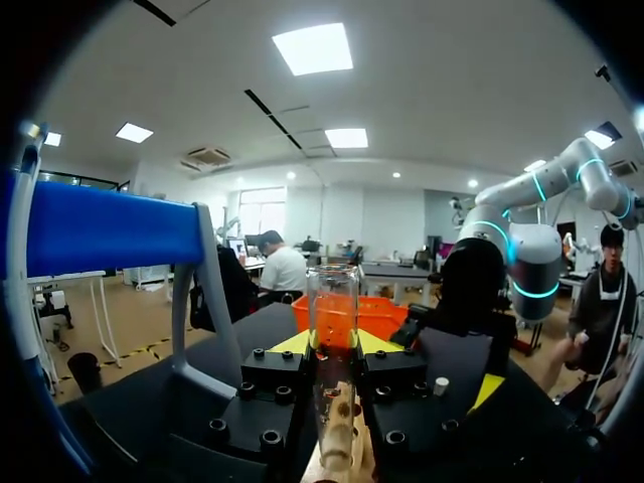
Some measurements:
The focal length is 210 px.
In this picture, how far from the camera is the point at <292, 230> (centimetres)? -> 535.1 centimetres
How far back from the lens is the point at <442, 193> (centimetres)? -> 488.1 centimetres
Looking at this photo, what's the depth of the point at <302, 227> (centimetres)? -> 531.4 centimetres
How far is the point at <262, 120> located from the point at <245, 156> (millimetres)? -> 1412 millimetres
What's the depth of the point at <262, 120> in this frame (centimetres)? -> 239.2 centimetres
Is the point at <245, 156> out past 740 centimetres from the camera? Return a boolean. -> false
